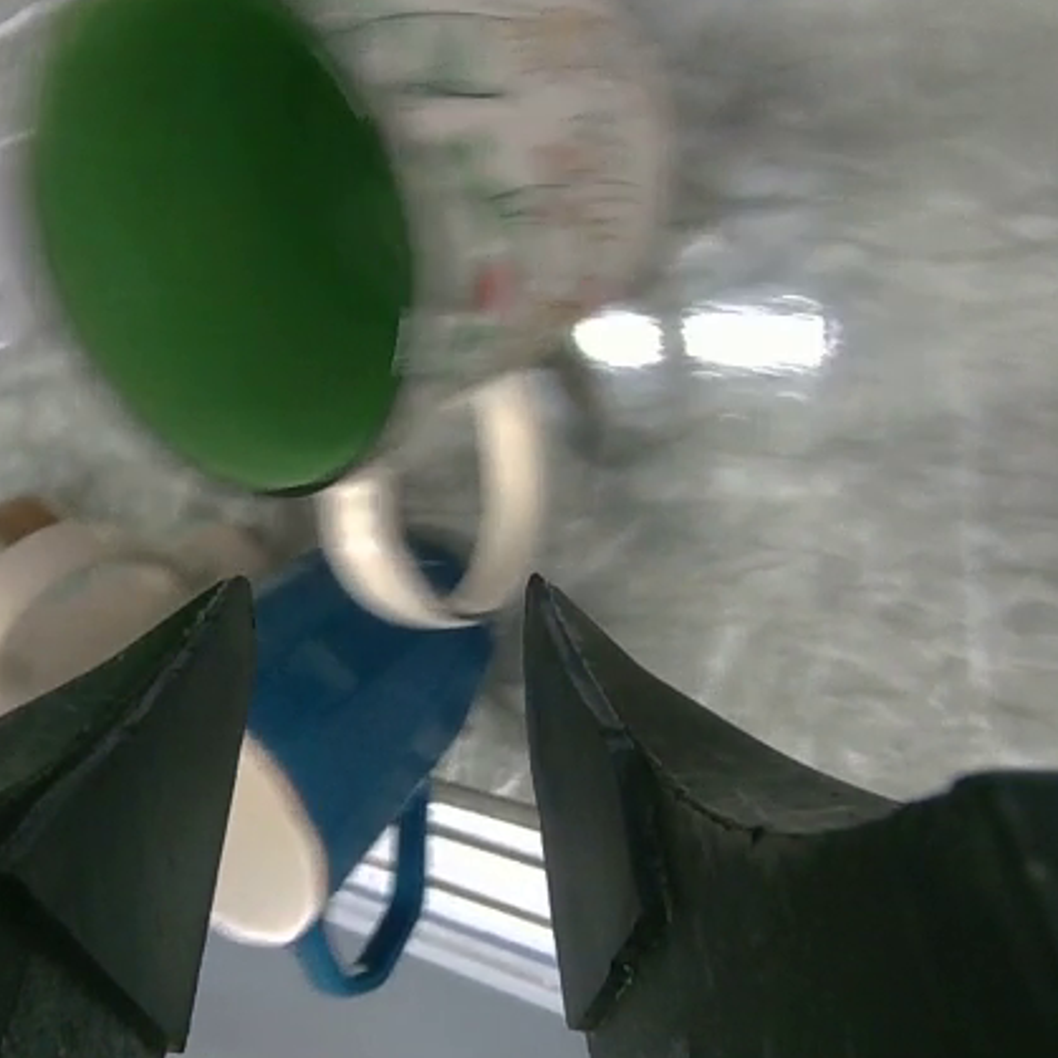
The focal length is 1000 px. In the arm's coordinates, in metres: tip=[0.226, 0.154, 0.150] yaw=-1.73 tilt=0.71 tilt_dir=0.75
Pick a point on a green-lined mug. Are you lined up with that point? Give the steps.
Green-lined mug: pixel (223, 210)
Spot straight below the gripper: (709, 350)
Error right in the image ≈ -0.108 m
Error up in the image ≈ 0.033 m
Image right, in the arm's axes = (cos(yaw), sin(yaw)) = (cos(-1.73), sin(-1.73)) = (-0.159, -0.987)
Image up, in the arm's axes = (-sin(yaw), cos(yaw)) = (0.987, -0.159)
Move = error right × image right + error up × image up = -0.108 × (-0.159, -0.987) + 0.033 × (0.987, -0.159) = (0.050, 0.101) m
Goal = tip + move = (0.226, 0.154) + (0.050, 0.101) = (0.276, 0.255) m
Length of the move = √(0.050² + 0.101²) = 0.113 m
Lined up (within 0.02 m)? 0.113 ≥ 0.02, so no
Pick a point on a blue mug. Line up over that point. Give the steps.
Blue mug: pixel (352, 728)
Spot straight below the gripper: (709, 350)
Error right in the image ≈ -0.053 m
Error up in the image ≈ -0.087 m
Image right, in the arm's axes = (cos(yaw), sin(yaw)) = (cos(-1.73), sin(-1.73)) = (-0.159, -0.987)
Image up, in the arm's axes = (-sin(yaw), cos(yaw)) = (0.987, -0.159)
Move = error right × image right + error up × image up = -0.053 × (-0.159, -0.987) + (-0.087) × (0.987, -0.159) = (-0.077, 0.066) m
Goal = tip + move = (0.226, 0.154) + (-0.077, 0.066) = (0.149, 0.220) m
Length of the move = √((-0.077)² + 0.066²) = 0.101 m
Lined up already (within 0.02 m)? 0.101 ≥ 0.02, so no
